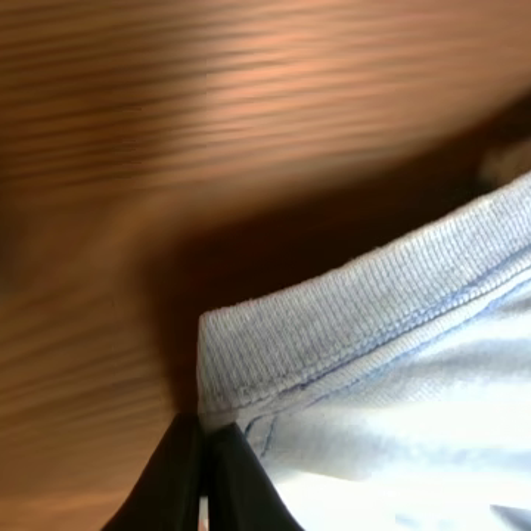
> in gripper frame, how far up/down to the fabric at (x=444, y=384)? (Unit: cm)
down by 5.1 centimetres
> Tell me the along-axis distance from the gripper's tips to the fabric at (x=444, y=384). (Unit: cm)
roughly 7.6 centimetres
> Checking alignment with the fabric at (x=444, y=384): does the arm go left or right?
right
